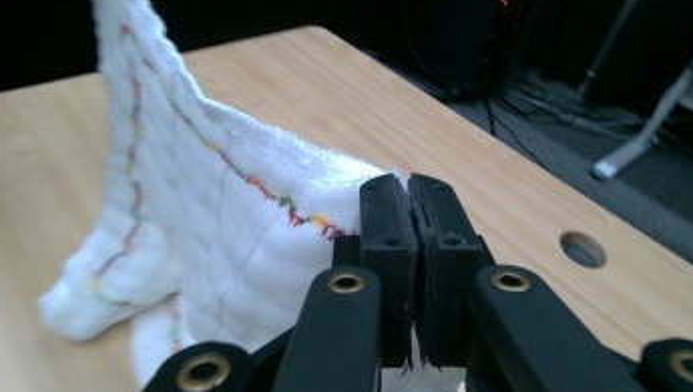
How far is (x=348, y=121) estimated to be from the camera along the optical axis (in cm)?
55.5

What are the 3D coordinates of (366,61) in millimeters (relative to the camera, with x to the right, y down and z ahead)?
(32, -211, 674)

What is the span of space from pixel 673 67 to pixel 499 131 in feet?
2.594

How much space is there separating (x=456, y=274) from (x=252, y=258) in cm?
10.4

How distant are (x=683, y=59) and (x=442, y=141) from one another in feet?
5.773

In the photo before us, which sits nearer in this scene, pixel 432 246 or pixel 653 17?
pixel 432 246

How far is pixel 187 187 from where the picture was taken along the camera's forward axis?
0.670 ft

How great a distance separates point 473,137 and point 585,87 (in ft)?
5.679

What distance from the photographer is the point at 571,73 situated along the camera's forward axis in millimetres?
1982

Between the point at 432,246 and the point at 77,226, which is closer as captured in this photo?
the point at 432,246

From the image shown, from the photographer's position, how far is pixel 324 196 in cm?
12.2

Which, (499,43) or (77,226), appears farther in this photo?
(499,43)

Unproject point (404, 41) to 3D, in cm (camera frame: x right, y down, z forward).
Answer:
(24.7, -65.3, 180.6)

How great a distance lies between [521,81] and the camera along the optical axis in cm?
200.8

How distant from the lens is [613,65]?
1829 millimetres

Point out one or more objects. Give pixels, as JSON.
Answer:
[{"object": "small red indicator light", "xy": [503, 3]}]

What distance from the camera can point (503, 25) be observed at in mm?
1759

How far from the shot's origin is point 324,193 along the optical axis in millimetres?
122
